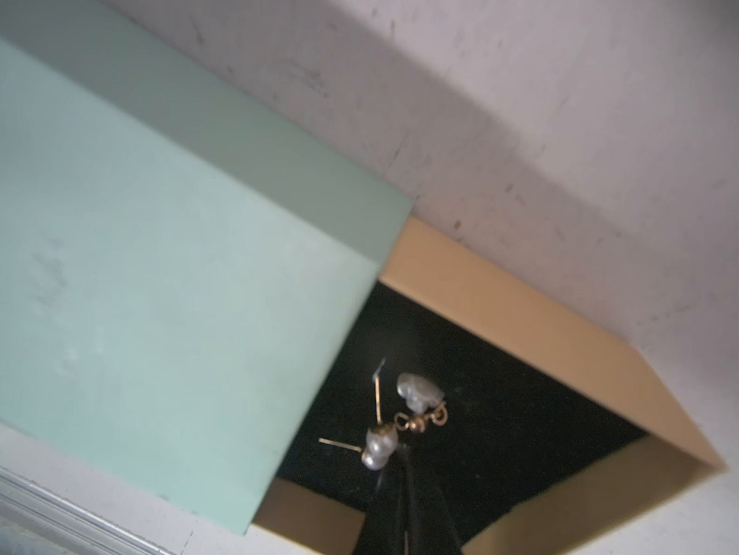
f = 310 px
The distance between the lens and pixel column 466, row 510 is 11.2 cm.
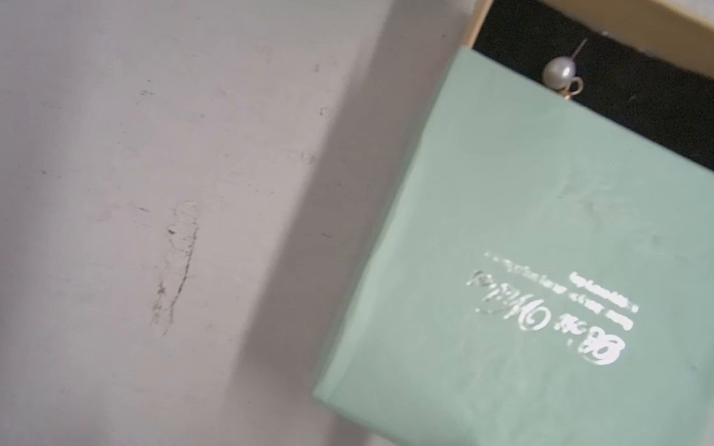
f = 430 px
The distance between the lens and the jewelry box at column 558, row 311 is 11.6 cm.
